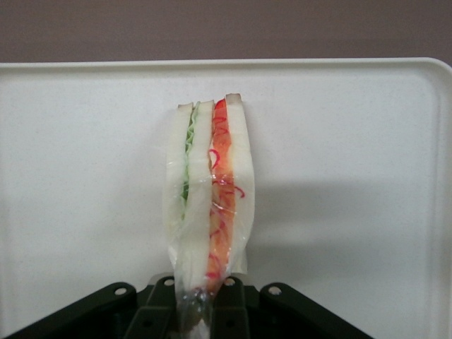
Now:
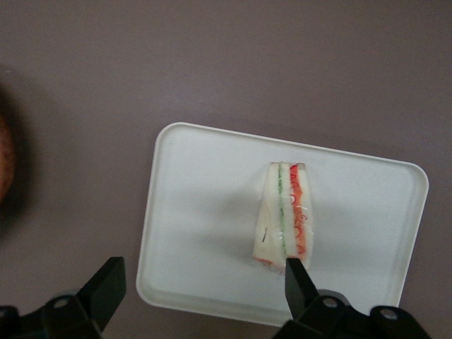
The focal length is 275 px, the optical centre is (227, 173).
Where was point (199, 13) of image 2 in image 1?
out of view
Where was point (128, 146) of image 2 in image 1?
out of view
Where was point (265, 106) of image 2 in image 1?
[148, 7]
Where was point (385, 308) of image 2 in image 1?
on the gripper
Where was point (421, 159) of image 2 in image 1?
[441, 51]
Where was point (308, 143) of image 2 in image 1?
[239, 59]
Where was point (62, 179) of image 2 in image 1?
out of view
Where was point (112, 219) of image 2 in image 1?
out of view
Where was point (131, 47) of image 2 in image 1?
out of view
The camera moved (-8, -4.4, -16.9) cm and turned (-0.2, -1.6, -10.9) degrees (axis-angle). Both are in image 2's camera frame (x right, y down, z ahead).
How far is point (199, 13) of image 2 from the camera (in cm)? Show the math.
In image 1: out of view, so can't triangulate
Estimated depth ≈ 36.4 cm
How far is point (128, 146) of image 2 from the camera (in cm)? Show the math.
In image 1: out of view, so can't triangulate
Estimated depth ≈ 38.3 cm
